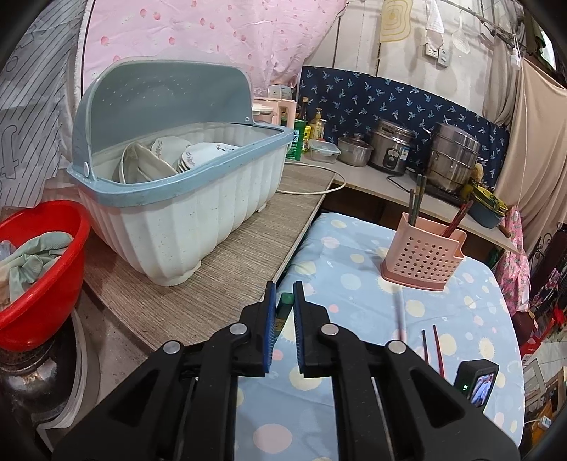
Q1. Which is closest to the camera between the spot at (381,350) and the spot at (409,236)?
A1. the spot at (381,350)

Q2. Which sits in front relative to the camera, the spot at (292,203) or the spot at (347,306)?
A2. the spot at (347,306)

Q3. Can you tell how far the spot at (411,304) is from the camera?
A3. 394 millimetres

